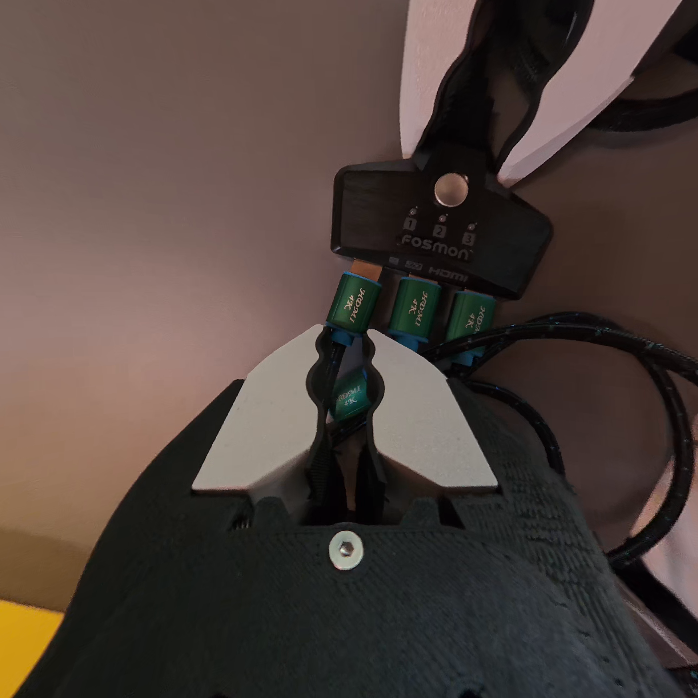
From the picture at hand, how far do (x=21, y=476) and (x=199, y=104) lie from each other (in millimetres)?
218

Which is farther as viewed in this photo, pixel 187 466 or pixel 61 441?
pixel 61 441

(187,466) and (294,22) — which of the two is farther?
(294,22)

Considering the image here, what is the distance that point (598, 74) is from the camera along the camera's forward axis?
0.099 meters

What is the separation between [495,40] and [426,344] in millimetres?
148

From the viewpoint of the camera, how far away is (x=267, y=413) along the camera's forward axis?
8.1cm

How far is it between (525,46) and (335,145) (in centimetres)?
10.0

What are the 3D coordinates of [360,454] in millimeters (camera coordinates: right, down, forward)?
(6, 58, 161)

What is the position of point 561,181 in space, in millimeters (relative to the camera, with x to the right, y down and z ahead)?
(107, -84, 147)

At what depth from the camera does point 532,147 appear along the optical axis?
0.386ft

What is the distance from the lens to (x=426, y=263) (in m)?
0.128

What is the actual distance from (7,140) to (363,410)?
0.216 m

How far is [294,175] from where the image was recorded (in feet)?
0.479

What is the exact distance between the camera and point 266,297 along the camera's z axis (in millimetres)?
153

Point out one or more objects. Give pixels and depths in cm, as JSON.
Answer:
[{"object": "switch", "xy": [438, 230], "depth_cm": 12.6}, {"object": "outermost green plug", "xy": [353, 304], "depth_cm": 13.2}]

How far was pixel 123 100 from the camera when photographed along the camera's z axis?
14.1cm

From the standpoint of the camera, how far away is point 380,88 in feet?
0.466

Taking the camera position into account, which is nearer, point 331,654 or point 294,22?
point 331,654
